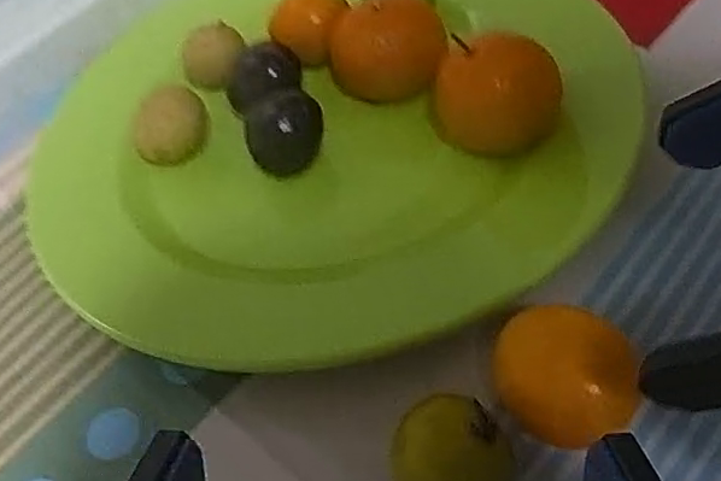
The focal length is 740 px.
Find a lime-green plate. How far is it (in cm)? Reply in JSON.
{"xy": [343, 222], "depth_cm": 23.0}
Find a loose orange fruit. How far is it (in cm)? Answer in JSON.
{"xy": [566, 375], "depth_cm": 16.1}
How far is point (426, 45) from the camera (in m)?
0.25
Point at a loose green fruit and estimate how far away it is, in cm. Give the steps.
Location: (453, 457)
Edge pixels: (388, 457), (516, 457)
Size in pixels = 516 - 388 = 128 px
Actual size ≈ 2.9 cm
Depth = focal length × actual size / size in pixels = 740 × 2.9 / 128 = 16.8 cm
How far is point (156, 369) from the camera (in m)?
0.21
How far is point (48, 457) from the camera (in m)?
0.19
